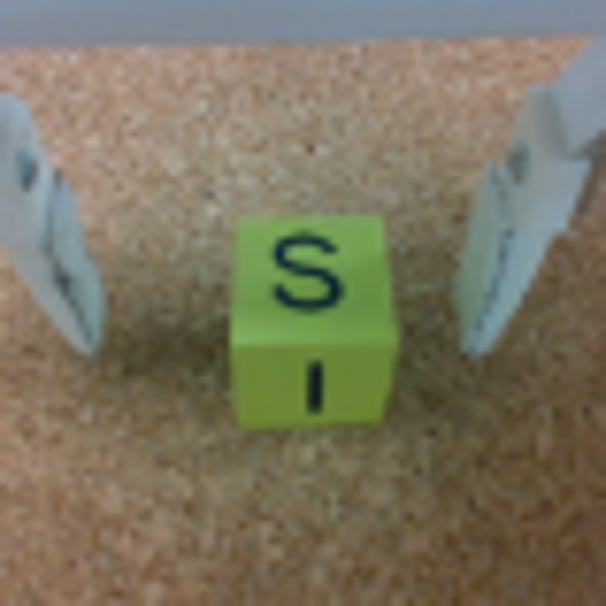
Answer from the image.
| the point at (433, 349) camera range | 20.1 cm. |
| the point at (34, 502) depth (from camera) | 18.0 cm. |
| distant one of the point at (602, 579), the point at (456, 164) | The point at (456, 164). |
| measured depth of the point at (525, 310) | 20.8 cm. |
